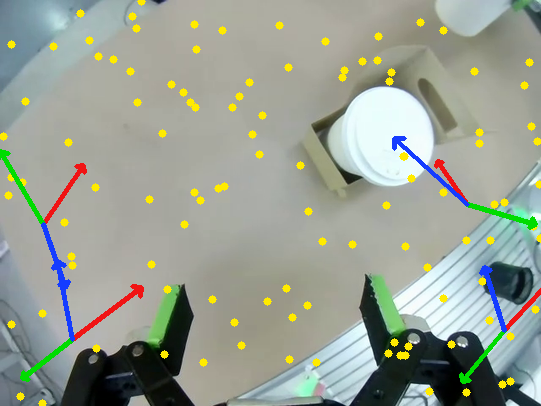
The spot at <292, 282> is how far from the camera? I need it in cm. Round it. Around 43 cm.
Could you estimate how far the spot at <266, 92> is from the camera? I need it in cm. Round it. The spot at <266, 92> sits about 43 cm away.
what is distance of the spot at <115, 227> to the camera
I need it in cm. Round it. Roughly 42 cm.
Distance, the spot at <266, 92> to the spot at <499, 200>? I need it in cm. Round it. It comes to 44 cm.
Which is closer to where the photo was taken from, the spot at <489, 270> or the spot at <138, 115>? The spot at <138, 115> sits closer.
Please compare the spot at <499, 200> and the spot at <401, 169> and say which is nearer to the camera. The spot at <401, 169> sits closer.
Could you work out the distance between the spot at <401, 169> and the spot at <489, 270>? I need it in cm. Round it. Around 56 cm, point to point.
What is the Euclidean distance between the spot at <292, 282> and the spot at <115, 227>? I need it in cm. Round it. Just about 28 cm.
